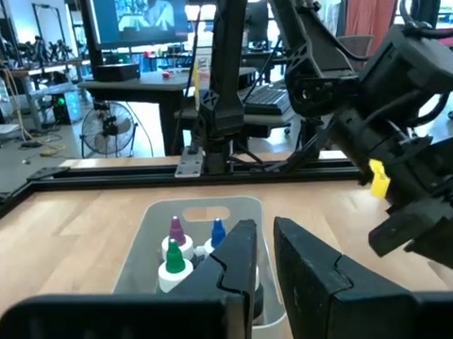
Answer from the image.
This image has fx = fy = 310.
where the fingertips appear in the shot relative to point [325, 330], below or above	above
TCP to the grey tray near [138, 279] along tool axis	140 mm
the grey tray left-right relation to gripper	left
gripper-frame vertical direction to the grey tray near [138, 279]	down
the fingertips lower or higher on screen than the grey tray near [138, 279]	higher
